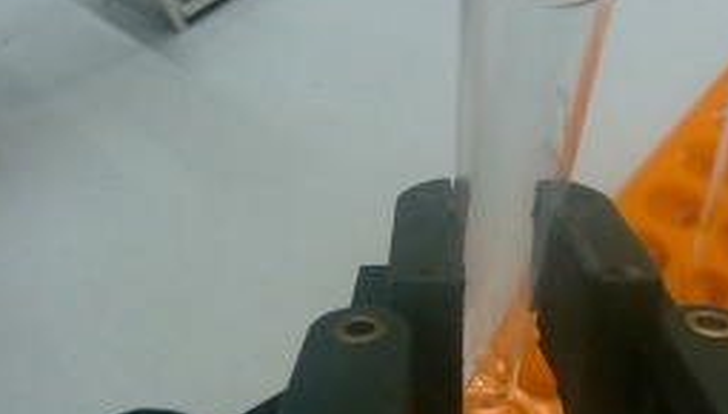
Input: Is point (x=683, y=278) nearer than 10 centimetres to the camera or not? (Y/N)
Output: N
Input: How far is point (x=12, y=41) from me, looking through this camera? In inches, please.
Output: Around 17.4 inches.
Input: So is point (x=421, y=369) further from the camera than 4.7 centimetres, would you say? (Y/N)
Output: Y
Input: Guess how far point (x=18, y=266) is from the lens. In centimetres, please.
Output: Its depth is about 30.1 centimetres.
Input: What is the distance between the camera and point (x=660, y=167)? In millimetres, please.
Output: It's about 189 millimetres away.
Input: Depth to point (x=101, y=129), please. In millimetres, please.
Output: It's about 356 millimetres away.
